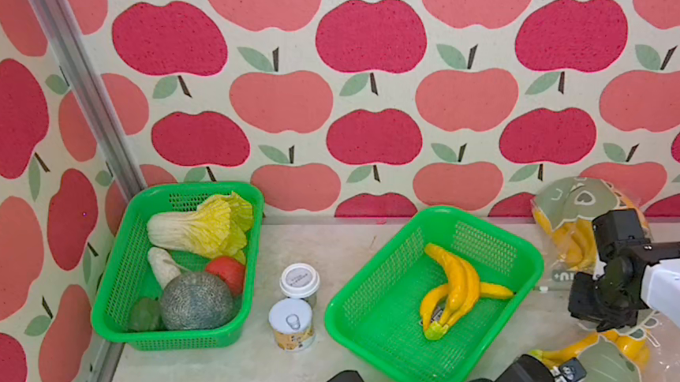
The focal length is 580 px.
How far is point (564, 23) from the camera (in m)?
0.957
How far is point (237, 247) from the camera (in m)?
1.174
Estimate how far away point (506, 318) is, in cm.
96.4
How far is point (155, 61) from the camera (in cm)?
99.6
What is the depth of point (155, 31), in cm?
95.5
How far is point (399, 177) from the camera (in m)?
1.196
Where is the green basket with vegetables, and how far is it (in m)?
(181, 267), 1.116 m
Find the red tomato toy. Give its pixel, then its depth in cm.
(225, 267), 106.6 cm
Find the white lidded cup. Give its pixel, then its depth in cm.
(300, 281), 104.8 cm
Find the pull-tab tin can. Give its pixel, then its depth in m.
(291, 320), 1.008 m
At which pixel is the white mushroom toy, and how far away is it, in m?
(163, 268), 1.100 m
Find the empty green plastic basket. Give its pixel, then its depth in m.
(378, 311), 1.077 m
